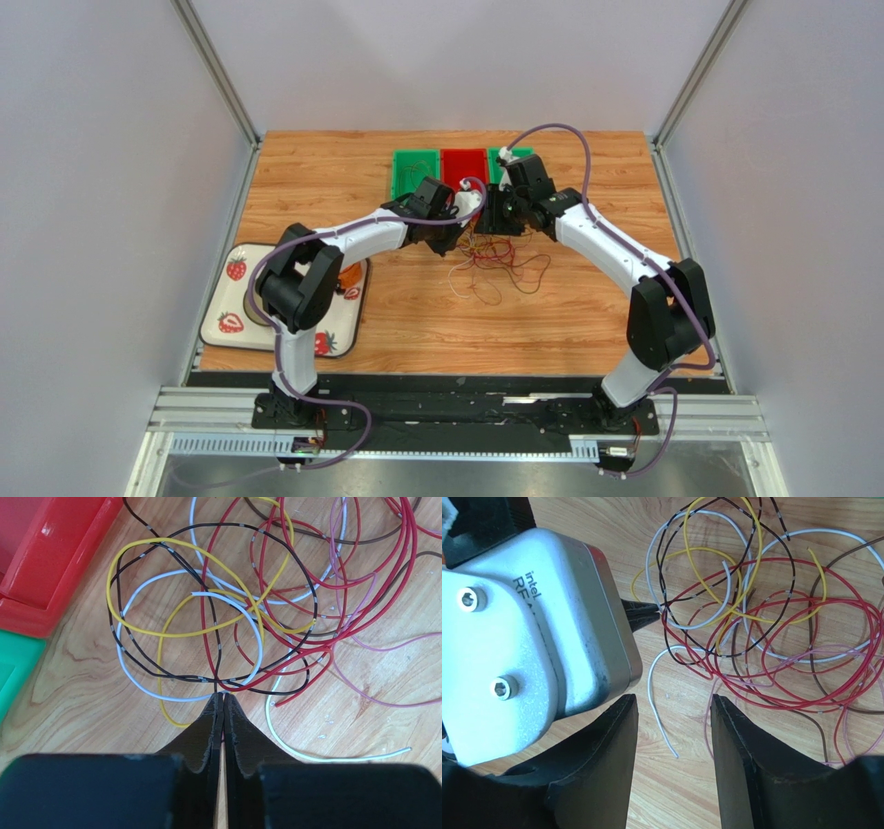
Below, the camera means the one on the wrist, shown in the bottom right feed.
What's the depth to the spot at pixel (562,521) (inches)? Looks like 12.2 inches.
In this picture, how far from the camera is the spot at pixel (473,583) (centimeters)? I'd say 7.5 centimeters.
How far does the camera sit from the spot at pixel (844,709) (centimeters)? Roughly 23.9 centimeters from the viewpoint.
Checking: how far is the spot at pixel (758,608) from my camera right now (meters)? About 0.242 meters from the camera.
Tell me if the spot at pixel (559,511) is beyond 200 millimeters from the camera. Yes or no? Yes
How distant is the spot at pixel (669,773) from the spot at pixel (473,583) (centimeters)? They're about 27.6 centimeters apart.
